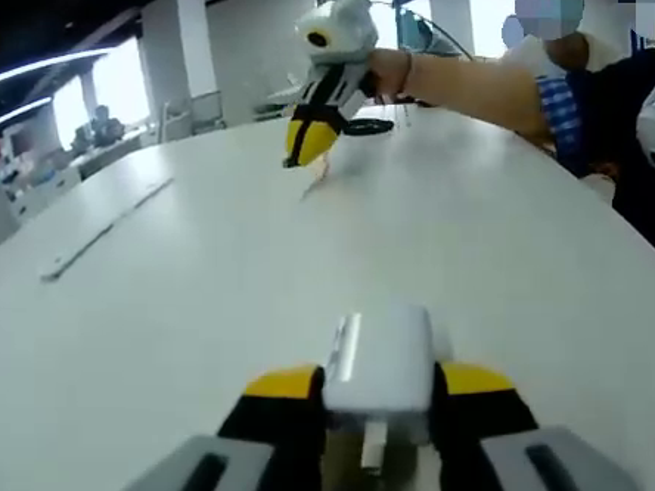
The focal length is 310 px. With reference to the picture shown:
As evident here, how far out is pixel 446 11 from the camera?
3.586 m

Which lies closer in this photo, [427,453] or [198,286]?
[427,453]

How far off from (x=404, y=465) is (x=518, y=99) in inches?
16.51

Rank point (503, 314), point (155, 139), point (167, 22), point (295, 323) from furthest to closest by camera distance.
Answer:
point (167, 22) > point (155, 139) > point (295, 323) > point (503, 314)

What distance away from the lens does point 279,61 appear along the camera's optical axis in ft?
15.093

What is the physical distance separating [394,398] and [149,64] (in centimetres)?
533.1

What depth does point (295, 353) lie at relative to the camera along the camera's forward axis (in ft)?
0.489

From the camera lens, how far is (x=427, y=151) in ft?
1.254

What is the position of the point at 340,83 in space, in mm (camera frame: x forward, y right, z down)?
(305, 9, -174)

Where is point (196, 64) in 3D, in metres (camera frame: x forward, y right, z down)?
(3.855, -2.096, -2.660)

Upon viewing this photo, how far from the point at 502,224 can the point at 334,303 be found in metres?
0.139

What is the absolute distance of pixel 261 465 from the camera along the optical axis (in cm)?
5.4

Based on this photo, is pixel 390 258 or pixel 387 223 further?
pixel 387 223

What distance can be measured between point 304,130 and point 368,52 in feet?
0.370

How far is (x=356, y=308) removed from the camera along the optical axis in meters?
0.168

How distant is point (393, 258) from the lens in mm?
200

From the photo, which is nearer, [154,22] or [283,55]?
[154,22]

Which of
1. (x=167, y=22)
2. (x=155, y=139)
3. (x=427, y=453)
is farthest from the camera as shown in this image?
(x=167, y=22)

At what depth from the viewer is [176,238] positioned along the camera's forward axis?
288 millimetres

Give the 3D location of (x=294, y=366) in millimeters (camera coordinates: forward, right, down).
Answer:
(142, -17, 58)

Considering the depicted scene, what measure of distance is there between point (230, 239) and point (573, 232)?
279mm

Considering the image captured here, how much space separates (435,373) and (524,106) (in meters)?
0.391

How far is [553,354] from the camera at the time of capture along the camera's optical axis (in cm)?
11.0
